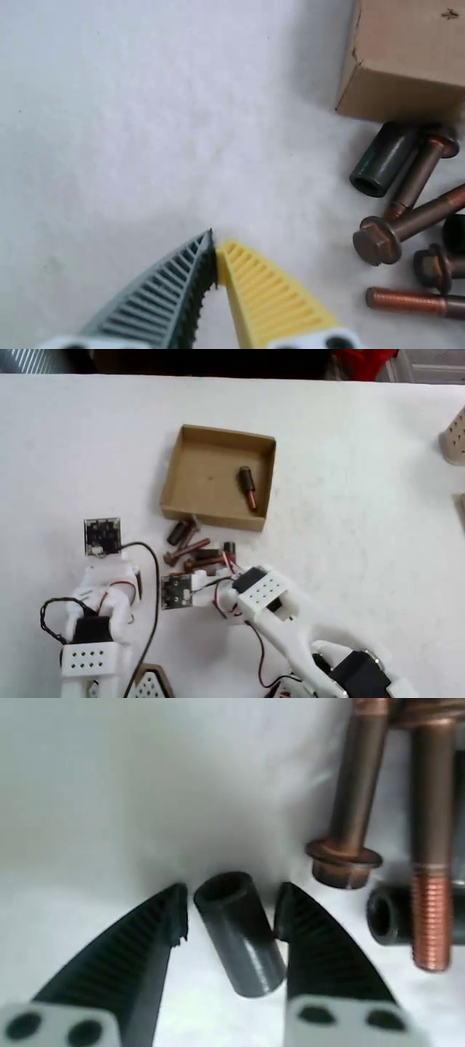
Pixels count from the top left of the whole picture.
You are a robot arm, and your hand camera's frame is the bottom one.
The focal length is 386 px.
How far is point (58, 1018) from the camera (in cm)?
7.4
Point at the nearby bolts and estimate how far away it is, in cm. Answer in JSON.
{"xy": [354, 762], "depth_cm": 10.7}
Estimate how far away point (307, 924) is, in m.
0.106
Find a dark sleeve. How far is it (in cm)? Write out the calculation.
Location: (241, 935)
Edge pixels: (216, 875), (269, 992)
Size in pixels = √((269 - 216)² + (992 - 875)²) = 128 px
Actual size ≈ 4.2 cm
Distance = focal length × actual size / size in pixels = 386 × 4.2 / 128 = 12.7 cm
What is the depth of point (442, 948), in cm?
11.5
